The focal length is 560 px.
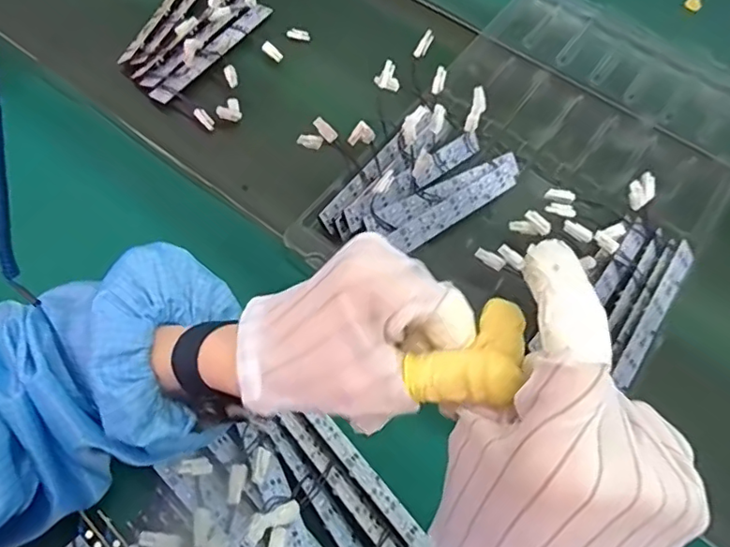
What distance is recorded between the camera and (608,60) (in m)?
0.701

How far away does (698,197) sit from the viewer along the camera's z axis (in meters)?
0.629

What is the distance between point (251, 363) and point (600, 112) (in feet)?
1.858

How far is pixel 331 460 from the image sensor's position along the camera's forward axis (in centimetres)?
43.0

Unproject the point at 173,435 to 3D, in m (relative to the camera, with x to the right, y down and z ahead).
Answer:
(-0.104, 0.087, 0.290)

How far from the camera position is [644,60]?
0.707 metres

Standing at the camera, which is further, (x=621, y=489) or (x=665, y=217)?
(x=665, y=217)

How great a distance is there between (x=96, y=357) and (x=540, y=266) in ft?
0.716

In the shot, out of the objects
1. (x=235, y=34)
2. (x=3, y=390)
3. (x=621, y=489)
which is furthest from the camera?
(x=235, y=34)

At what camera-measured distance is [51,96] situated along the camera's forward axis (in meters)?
0.616

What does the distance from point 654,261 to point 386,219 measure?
0.253 meters

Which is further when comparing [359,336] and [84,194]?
[84,194]

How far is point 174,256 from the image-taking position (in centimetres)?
34.0

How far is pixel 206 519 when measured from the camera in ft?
1.196

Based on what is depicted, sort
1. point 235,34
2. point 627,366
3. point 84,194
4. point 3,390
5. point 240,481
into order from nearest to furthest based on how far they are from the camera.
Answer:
point 3,390 → point 240,481 → point 627,366 → point 235,34 → point 84,194

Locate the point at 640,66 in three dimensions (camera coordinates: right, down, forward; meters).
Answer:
(0.314, -0.244, 0.702)

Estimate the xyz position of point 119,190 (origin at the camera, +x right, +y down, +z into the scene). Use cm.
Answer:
(-35.0, -11.8, 74.0)

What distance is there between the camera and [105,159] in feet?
2.317

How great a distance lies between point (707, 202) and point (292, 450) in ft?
1.627

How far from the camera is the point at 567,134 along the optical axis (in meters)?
0.641

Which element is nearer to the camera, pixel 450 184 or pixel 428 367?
pixel 428 367

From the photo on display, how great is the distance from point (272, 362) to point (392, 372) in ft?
0.167

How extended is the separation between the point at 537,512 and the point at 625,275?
16.37 inches
